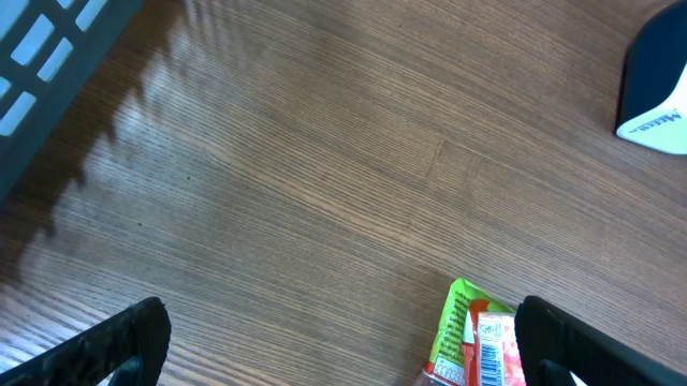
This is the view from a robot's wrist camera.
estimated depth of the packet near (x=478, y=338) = 10.2in
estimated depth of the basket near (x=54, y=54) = 7.7in
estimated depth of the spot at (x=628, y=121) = 12.1in
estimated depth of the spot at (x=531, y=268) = 11.6in
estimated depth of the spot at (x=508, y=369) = 9.7in
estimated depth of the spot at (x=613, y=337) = 11.8in
